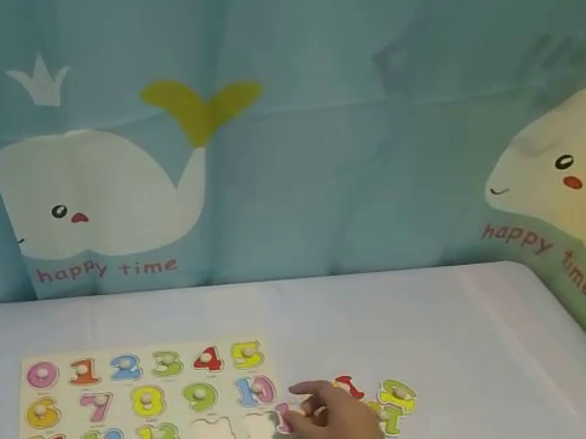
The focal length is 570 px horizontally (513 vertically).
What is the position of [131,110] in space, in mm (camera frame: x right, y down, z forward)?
(-150, -116, 538)

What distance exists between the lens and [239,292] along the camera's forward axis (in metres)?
0.766

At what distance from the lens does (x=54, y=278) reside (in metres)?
0.664

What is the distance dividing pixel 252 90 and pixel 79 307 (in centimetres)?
36.5

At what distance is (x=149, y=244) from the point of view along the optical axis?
0.676m

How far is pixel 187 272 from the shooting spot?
740mm

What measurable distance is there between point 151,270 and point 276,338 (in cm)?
18.3

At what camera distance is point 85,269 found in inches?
26.45

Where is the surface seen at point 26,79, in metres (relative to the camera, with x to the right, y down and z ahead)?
(-0.218, -0.133, 0.460)

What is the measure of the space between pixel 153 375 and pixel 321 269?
290 mm

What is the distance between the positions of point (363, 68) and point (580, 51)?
0.746 feet

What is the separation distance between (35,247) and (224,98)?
275 mm

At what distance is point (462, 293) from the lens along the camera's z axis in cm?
82.9

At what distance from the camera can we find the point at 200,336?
2.250ft

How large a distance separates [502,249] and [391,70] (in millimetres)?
383

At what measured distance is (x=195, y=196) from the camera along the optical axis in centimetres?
65.0

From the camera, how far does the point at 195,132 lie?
59.4 cm

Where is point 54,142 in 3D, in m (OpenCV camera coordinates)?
(-0.220, -0.084, 0.519)
